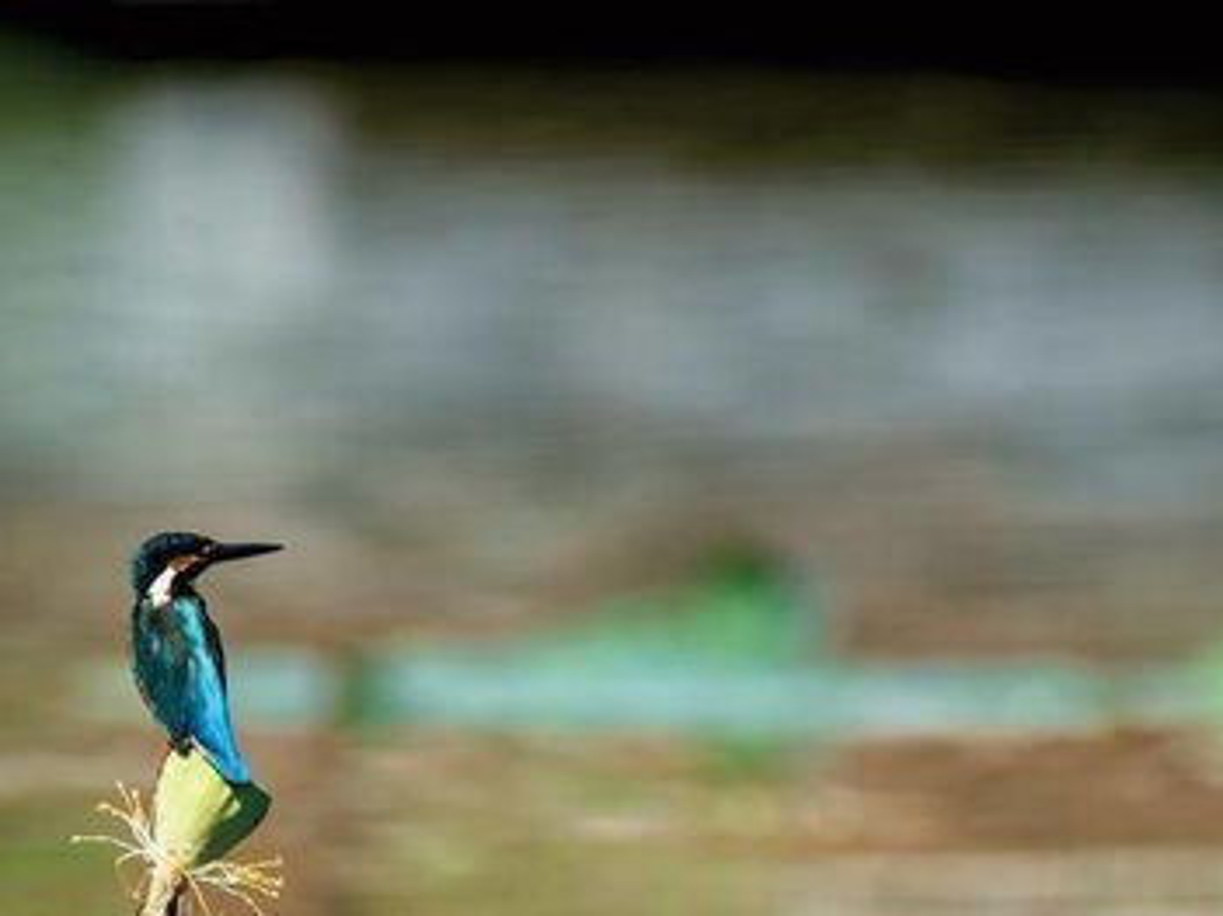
As for the point at (918, 771) and the kingfisher at pixel (186, 646), the farther away is the point at (918, 771).
The camera's distance to the point at (1155, 858) comes out to 11 feet.
Looking through the camera, the point at (378, 729) is about 11 feet away.
The depth at the point at (1179, 677) is 11 feet.
